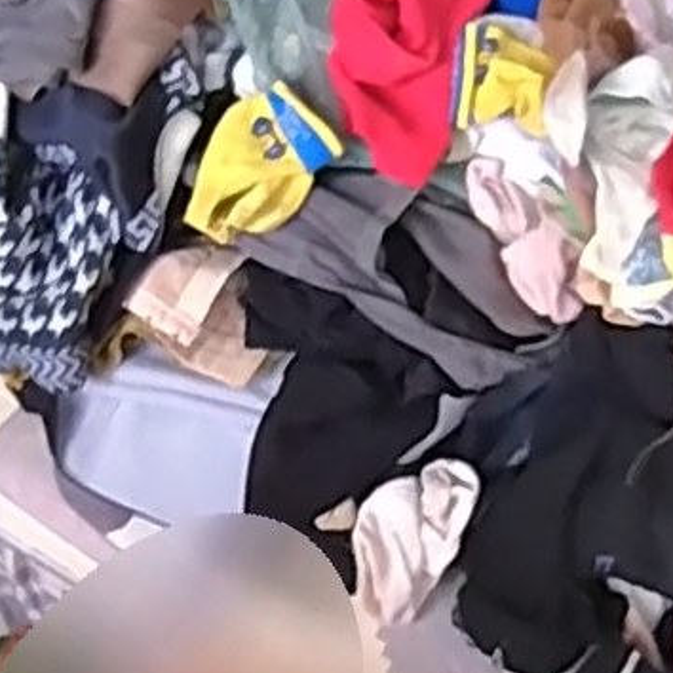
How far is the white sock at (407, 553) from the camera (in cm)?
63.7
